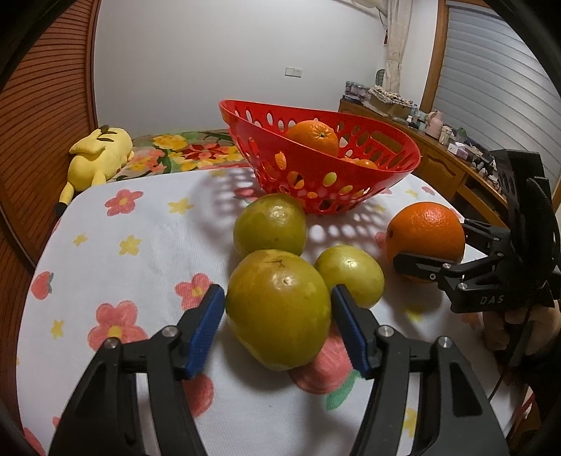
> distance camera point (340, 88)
188 cm
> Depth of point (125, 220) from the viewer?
19 cm
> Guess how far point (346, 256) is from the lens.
14 cm
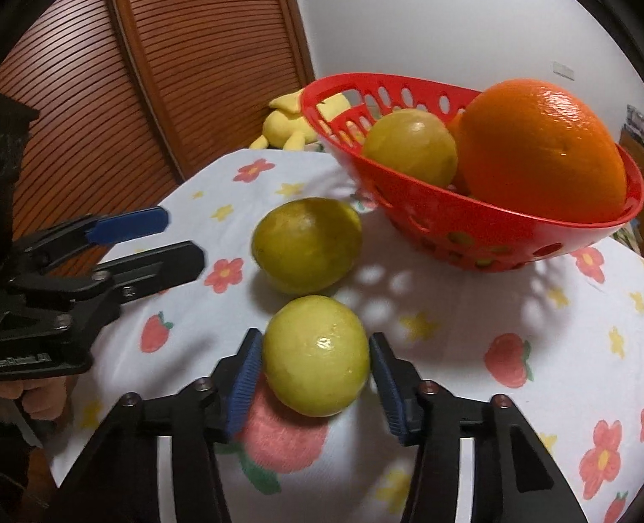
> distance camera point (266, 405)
12 cm
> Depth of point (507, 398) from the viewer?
6 cm
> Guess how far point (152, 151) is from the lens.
59 cm
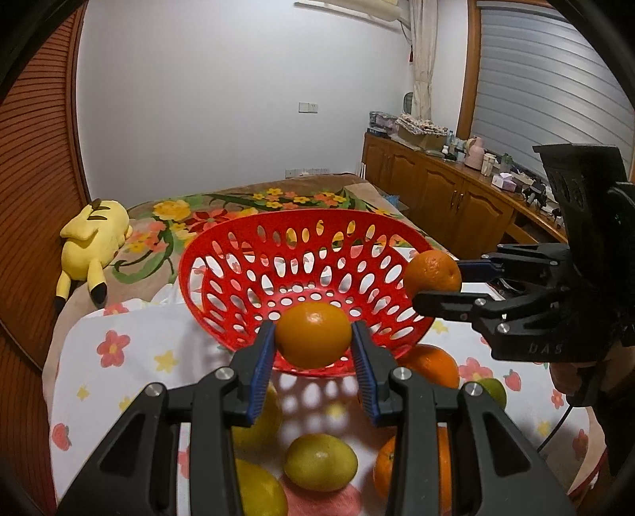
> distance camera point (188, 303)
16 cm
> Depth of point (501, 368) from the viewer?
23 cm
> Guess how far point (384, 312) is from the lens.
25 cm
